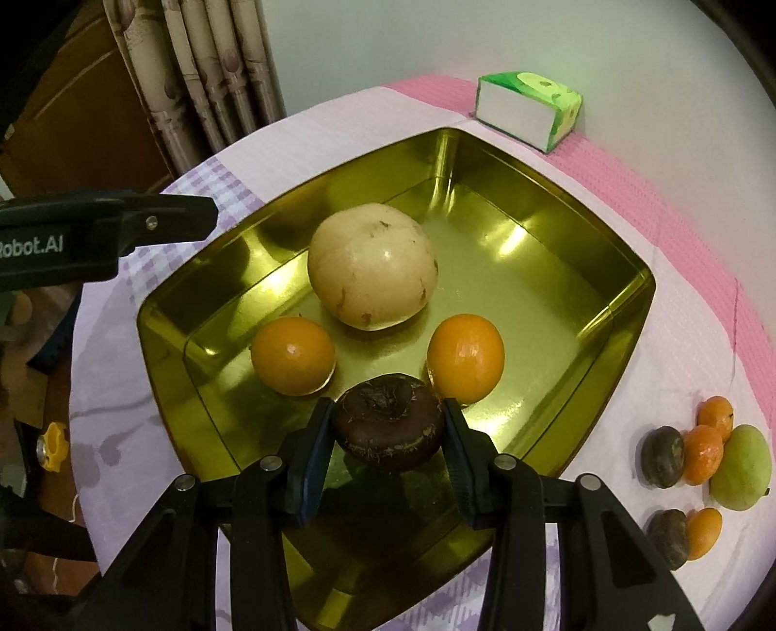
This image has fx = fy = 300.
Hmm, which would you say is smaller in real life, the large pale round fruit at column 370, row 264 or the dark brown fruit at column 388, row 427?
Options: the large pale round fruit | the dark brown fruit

the dark brown fruit

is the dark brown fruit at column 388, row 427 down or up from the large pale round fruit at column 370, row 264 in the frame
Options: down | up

down

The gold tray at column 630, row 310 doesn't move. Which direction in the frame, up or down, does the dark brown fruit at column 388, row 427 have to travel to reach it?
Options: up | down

up

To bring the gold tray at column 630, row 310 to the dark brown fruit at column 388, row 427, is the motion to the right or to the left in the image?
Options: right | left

left

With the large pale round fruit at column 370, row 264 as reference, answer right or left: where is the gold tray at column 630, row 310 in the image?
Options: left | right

right

